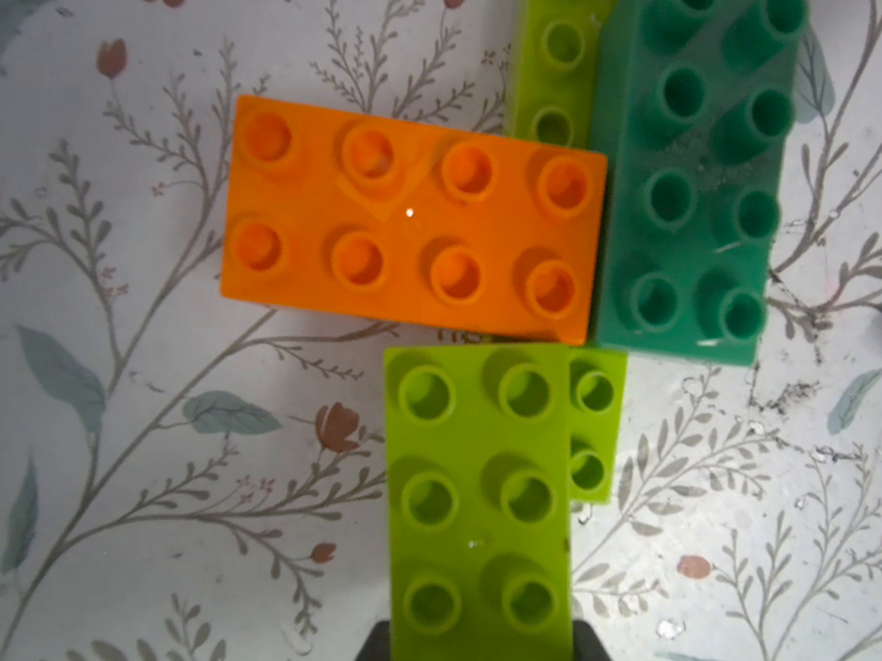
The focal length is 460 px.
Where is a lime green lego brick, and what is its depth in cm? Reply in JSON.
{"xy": [477, 437], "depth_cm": 7.6}
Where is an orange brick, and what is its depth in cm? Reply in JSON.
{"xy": [400, 221], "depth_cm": 8.2}
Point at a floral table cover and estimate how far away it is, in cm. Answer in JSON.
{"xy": [126, 557], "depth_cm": 11.3}
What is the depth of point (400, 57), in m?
0.109
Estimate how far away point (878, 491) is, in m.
0.125
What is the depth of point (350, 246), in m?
0.081
